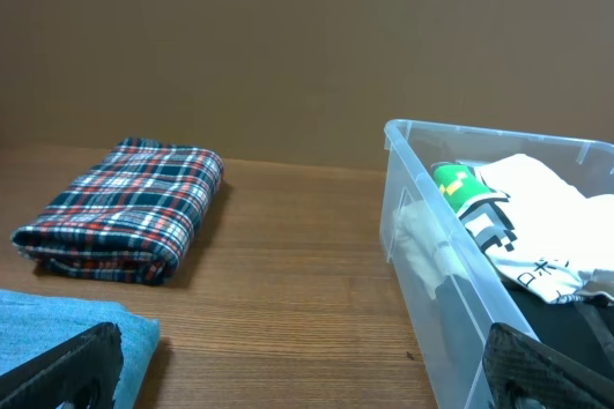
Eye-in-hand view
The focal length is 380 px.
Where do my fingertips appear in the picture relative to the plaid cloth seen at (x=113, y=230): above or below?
In the picture, the fingertips are below the plaid cloth seen at (x=113, y=230).
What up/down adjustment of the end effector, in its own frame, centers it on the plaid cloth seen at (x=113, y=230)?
You'd move 0.09 meters down.
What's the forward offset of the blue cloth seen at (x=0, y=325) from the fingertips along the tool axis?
That'd be 0.11 meters.
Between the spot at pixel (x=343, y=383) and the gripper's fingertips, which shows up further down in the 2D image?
The spot at pixel (x=343, y=383) is further down in the 2D image.
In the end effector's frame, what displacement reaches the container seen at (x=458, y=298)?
The hand-frame displacement from the fingertips to the container seen at (x=458, y=298) is 0.09 meters right, 0.07 meters down and 0.11 meters forward.
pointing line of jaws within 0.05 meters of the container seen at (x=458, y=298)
No.
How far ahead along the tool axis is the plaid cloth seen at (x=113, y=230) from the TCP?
Roughly 0.21 meters ahead of the tips.
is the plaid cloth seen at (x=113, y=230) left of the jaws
Yes.
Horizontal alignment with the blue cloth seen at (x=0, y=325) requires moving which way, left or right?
For the blue cloth seen at (x=0, y=325), it's left.
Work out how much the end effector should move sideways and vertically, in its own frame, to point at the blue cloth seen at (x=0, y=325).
Move the gripper 0.19 meters left and 0.10 meters down.
